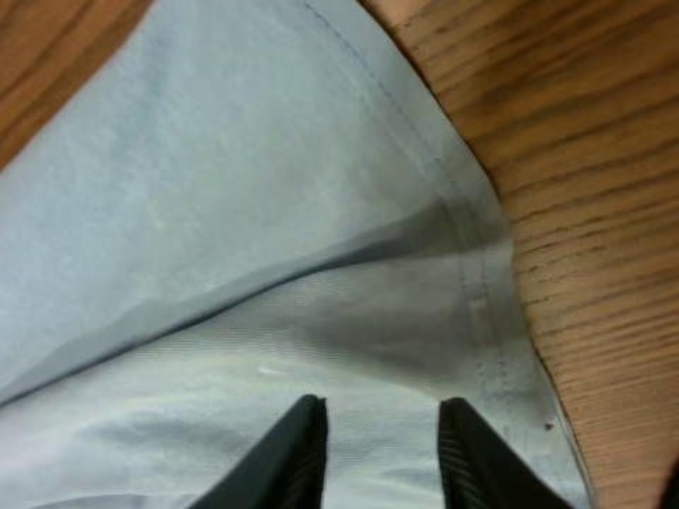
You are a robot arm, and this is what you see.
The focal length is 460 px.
Q: Can you tell how much farther the camera is from point (187,293) than from point (251,65)?
A: 4.4 centimeters
Q: Estimate the distance from the camera to point (215,123).
A: 13.7 centimeters
Q: Quick one: depth of point (461,69)?
A: 11.4 centimeters
Q: In this image, is point (403,180) over 6.6 centimeters away from the camera?
A: Yes
Q: Tell me the distance from the viewpoint to point (584,282).
A: 13.7 centimeters
